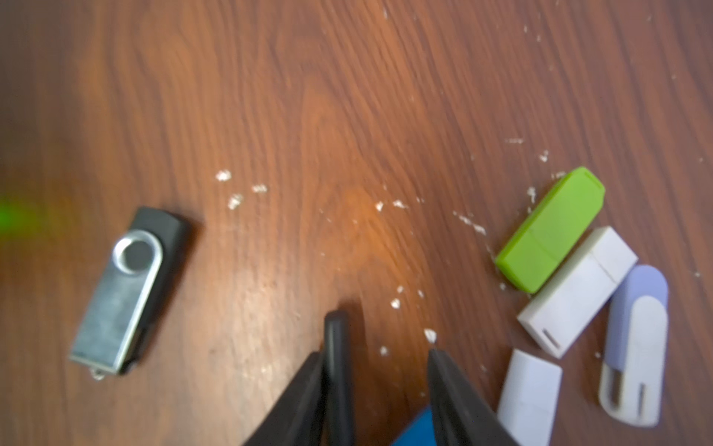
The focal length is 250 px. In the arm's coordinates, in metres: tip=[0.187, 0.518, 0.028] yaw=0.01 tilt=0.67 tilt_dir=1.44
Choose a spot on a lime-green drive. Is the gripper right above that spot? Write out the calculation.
Lime-green drive: at (553, 228)
Going straight down, the gripper lands at: (369, 364)
Error right in the picture ≈ 0.077 m
Error up in the picture ≈ 0.051 m
Picture right, in the arm's axes = (cos(yaw), sin(yaw)) = (cos(0.01), sin(0.01)) = (1.000, 0.010)
Picture up, in the arm's axes = (-sin(yaw), cos(yaw)) = (-0.010, 1.000)
Move = error right × picture right + error up × picture up = 0.077 × (1.000, 0.010) + 0.051 × (-0.010, 1.000) = (0.076, 0.052) m
Target = tip + move = (0.187, 0.518) + (0.076, 0.052) = (0.263, 0.570) m
Length of the move = √(0.076² + 0.052²) = 0.092 m
Lined up (within 0.02 m)? 0.092 ≥ 0.02, so no
